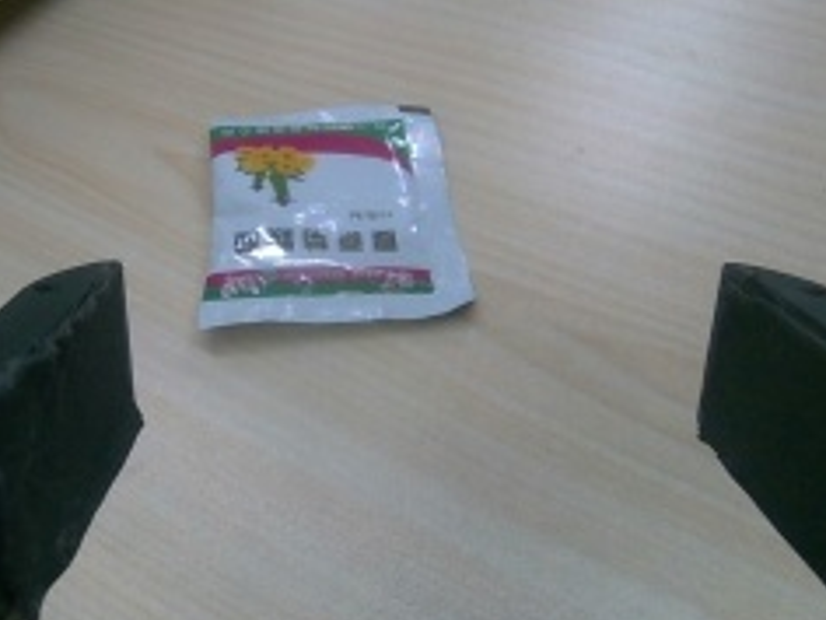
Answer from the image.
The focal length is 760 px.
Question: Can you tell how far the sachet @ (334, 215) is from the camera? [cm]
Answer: 20.5

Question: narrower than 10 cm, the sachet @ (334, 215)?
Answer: yes

